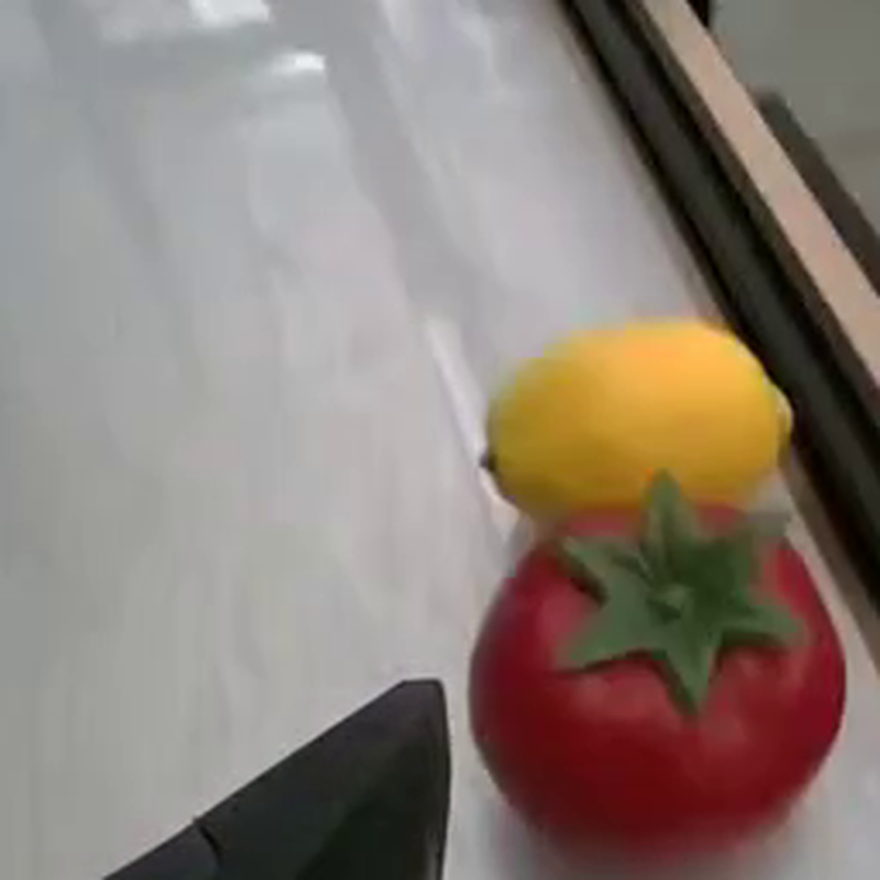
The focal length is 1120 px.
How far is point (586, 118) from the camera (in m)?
0.377
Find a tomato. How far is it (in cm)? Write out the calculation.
Pixel: (651, 747)
Edges: (486, 754), (822, 605)
Size in pixels = sqrt((822 - 486)^2 + (754 - 605)^2) = 368 px
Actual size: about 6.5 cm
Distance from the camera = focal length * actual size / size in pixels = 1120 * 6.5 / 368 = 19.8 cm
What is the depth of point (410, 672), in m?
0.257
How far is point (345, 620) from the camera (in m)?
0.265
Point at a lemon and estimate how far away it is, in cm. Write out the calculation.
Pixel: (644, 400)
Edges: (490, 430), (784, 404)
Size in pixels = sqrt((784 - 490)^2 + (430 - 404)^2) = 295 px
Actual size: about 6.6 cm
Distance from the camera = focal length * actual size / size in pixels = 1120 * 6.6 / 295 = 25.1 cm
